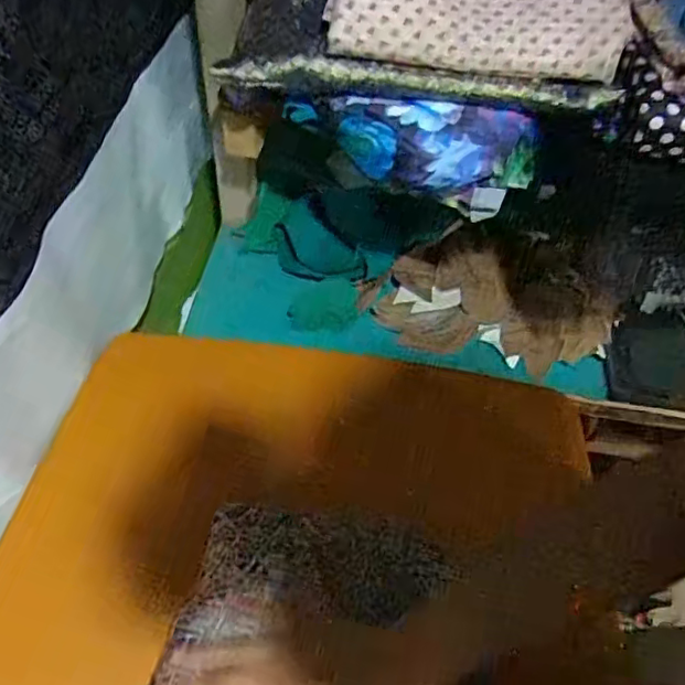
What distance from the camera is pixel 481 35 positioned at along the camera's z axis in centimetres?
51.8

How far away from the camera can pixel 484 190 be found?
588mm

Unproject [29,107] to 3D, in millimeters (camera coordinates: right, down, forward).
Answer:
(-229, -172, 470)

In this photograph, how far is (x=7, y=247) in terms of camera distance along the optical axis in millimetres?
453

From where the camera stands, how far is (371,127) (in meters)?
0.561

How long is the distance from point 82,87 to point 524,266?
54.0 cm

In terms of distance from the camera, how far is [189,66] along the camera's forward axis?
732 mm

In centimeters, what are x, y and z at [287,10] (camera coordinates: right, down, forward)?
(-5.1, -31.1, 59.3)

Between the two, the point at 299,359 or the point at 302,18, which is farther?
the point at 299,359

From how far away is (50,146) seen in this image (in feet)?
1.649

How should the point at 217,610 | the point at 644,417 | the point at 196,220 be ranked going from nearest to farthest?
the point at 217,610 → the point at 644,417 → the point at 196,220

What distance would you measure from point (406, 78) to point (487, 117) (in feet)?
0.255

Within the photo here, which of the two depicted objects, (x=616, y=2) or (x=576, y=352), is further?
(x=576, y=352)

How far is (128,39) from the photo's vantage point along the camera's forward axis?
60.2 cm

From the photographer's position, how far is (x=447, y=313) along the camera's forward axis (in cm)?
78.2

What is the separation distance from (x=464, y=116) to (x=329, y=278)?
31.0 centimetres

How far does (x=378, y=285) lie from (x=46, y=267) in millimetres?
385

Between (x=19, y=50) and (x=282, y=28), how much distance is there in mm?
229

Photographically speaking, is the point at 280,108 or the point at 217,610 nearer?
the point at 217,610

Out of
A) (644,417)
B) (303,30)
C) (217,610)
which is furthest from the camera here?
(644,417)

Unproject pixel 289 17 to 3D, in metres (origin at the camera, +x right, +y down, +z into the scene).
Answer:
(-0.049, -0.301, 0.586)

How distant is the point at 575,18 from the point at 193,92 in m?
0.442

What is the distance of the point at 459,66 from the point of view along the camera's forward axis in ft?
1.748
